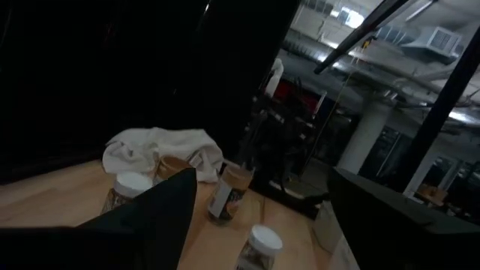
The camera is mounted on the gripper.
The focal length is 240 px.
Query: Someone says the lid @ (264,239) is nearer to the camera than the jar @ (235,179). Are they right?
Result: Yes
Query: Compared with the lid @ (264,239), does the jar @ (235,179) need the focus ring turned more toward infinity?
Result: Yes
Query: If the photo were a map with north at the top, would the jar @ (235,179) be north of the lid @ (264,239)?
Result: Yes
